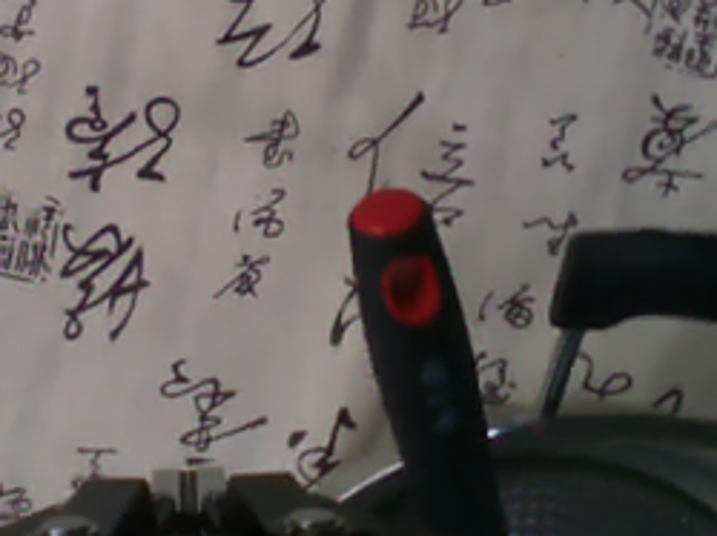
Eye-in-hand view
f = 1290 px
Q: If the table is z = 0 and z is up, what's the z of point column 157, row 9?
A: 0 millimetres
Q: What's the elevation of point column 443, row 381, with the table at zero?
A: 142 millimetres
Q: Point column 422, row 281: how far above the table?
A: 151 millimetres
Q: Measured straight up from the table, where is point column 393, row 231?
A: 156 millimetres
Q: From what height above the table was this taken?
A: 461 millimetres
